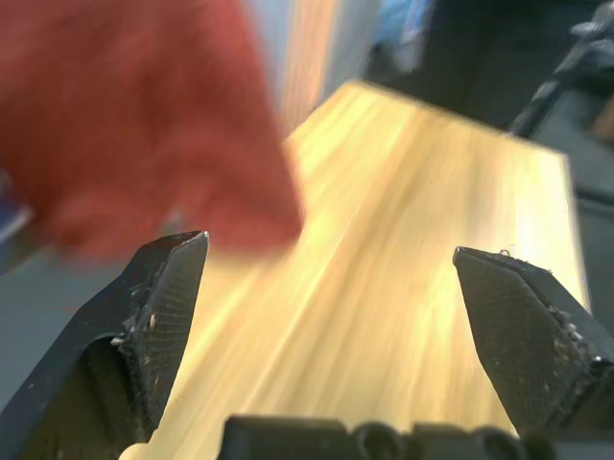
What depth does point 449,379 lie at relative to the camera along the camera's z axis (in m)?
0.224

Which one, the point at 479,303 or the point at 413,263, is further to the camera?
the point at 413,263

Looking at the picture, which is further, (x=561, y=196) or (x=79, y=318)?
(x=561, y=196)

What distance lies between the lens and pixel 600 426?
0.062 metres

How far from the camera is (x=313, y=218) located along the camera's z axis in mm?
311

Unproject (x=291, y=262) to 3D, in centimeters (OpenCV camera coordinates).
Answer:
(-1.1, 2.4, 27.5)

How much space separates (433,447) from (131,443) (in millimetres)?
55

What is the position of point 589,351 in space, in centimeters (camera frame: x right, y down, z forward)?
(4.6, 2.0, 6.0)

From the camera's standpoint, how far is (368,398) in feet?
0.692

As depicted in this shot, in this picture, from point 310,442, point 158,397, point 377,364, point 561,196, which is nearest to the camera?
point 310,442

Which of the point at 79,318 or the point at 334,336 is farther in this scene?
the point at 334,336

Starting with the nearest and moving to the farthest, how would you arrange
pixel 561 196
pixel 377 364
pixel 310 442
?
pixel 310 442 < pixel 377 364 < pixel 561 196

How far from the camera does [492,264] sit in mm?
89

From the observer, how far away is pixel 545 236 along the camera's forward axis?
0.337m

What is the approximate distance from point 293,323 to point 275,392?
45mm

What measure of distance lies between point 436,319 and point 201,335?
15.3 cm

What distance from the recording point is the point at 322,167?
1.225 ft

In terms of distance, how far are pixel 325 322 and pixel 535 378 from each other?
177 mm

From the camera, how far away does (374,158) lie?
399 mm

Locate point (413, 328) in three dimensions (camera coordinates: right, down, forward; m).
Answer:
(0.070, 0.065, 0.247)

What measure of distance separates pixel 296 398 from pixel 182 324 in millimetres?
142

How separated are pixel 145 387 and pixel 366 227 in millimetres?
262

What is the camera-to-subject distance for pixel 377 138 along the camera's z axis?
432 millimetres
